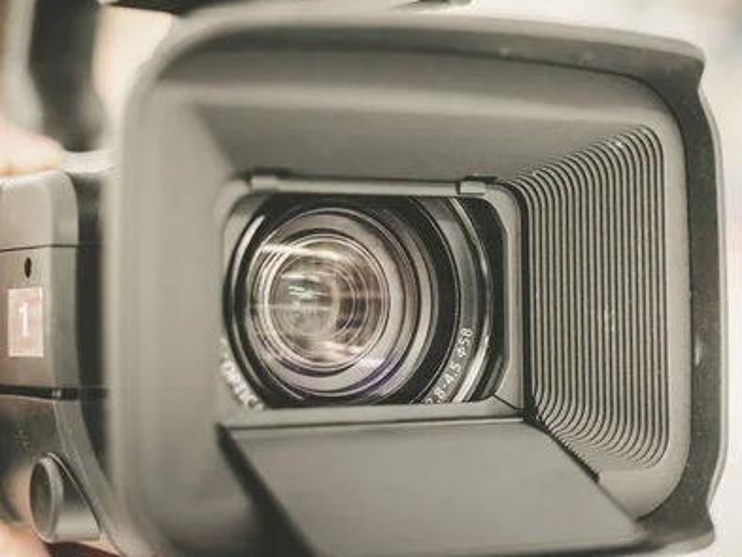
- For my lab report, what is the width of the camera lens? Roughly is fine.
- 55 millimetres
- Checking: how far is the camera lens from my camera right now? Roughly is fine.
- 478 millimetres
